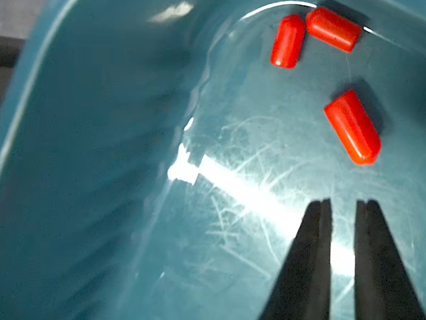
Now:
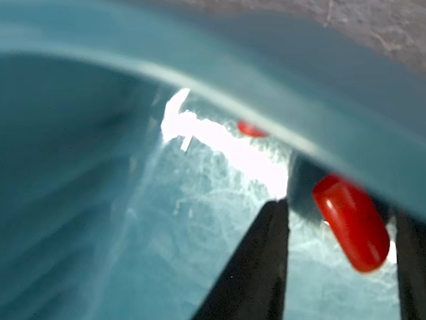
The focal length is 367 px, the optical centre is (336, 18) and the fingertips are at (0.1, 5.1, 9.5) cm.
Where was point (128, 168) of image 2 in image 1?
[188, 101]
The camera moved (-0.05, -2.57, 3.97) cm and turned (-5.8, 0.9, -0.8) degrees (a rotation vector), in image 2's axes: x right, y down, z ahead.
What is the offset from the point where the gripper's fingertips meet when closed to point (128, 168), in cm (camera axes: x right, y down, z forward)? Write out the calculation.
Match in image 1: (188, 101)
Lens distortion: small
With the camera's turn undone = (188, 101) rotated by (5.8, -0.9, 0.8) degrees = (183, 61)
Shift in y = 61 - 168 = -107 px
Pixels from centre = 61 - 18 = 43 px
Depth = (focal length · move down - pixels from centre · move ahead) / shift = (367 · (-2.57) - 43 · 3.97) / (-107) = (-943.19 - 170.71) / (-107) = -1113.9 / (-107) = 10.4 cm
Right of the camera ≈ -5.9 cm
Down from the camera ≈ 4.0 cm
Offset = (right, down, depth) - fingertips = (-5.9, 4.0, 10.4) - (0.1, 5.1, 9.5) = (-6.0, -1.1, 0.9) cm
Between the fingers? no
